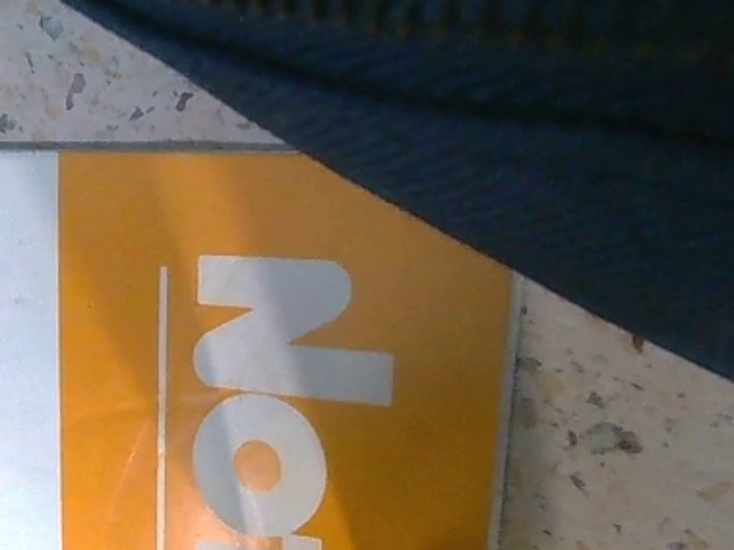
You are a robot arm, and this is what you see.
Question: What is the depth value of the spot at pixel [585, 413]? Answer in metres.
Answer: Approx. 0.082 m

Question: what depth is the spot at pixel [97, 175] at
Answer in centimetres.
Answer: Approx. 9.9 cm

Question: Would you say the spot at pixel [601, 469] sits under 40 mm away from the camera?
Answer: Nope

